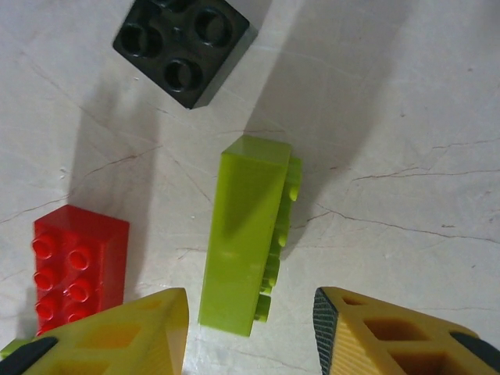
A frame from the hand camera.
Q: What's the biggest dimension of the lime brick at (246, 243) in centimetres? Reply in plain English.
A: My estimate is 6.8 centimetres.
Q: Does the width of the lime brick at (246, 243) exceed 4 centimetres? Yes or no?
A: no
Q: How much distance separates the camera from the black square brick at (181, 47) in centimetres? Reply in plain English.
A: Roughly 9.1 centimetres.
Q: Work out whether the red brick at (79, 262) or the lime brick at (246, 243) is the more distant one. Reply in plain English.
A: The red brick, by depth.
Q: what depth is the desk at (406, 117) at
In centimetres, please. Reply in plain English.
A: Its depth is about 10.4 centimetres.
